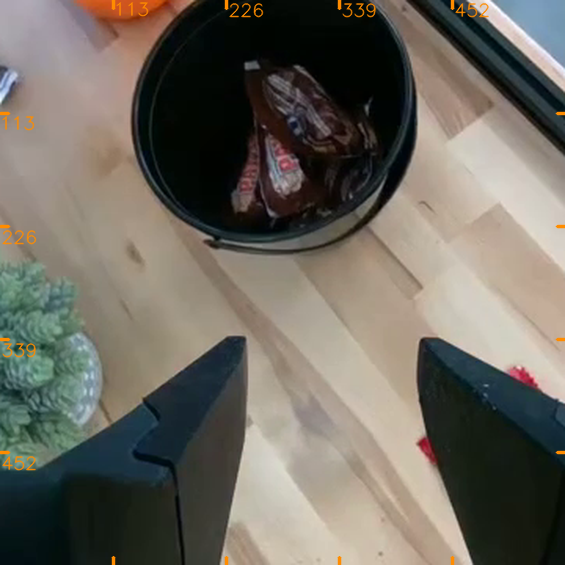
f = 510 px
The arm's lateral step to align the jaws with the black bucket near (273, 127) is 0.026m left.
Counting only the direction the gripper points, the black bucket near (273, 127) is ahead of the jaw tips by 0.234m.
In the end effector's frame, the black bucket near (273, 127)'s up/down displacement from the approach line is 0.032m up.
